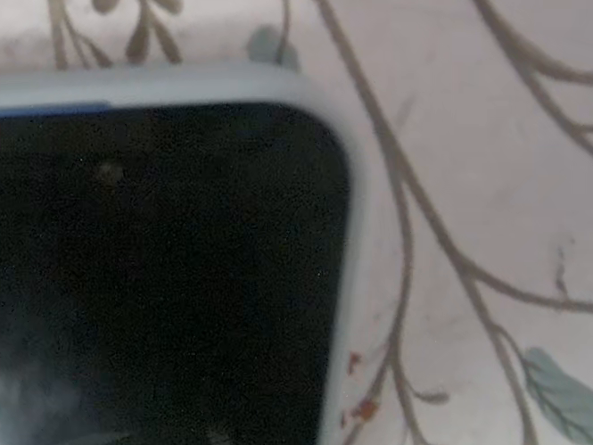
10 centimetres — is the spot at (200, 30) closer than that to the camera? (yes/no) yes
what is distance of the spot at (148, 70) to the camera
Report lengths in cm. Close to 7.0 centimetres.
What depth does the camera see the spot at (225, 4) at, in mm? Around 72 millimetres.
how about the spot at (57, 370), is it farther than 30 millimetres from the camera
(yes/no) yes
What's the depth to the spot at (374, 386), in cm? That's 10.6 centimetres.
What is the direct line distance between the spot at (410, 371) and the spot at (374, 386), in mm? Close to 6 millimetres.
